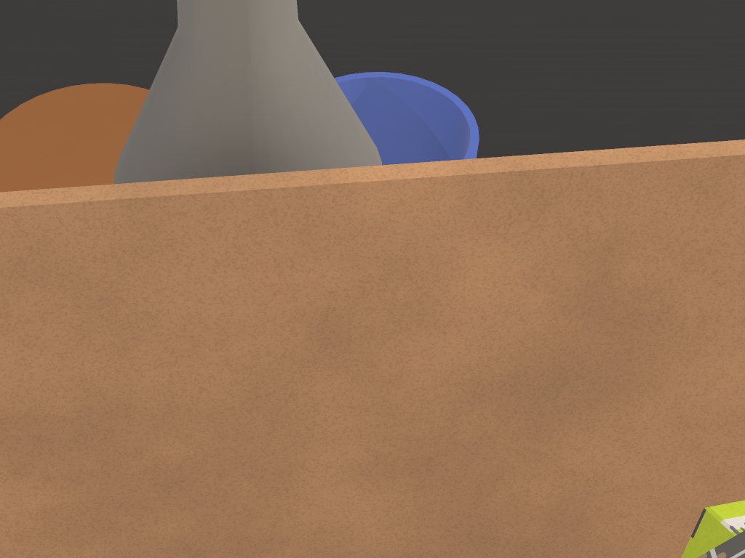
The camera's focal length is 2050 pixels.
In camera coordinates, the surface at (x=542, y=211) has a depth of 0.537 m.
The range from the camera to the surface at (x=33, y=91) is 1.161 m.
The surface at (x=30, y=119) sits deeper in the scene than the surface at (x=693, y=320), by 0.144 m.
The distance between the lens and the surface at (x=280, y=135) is 0.541 m.
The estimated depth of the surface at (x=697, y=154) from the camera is 0.531 m.
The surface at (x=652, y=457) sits 0.610 m from the camera.
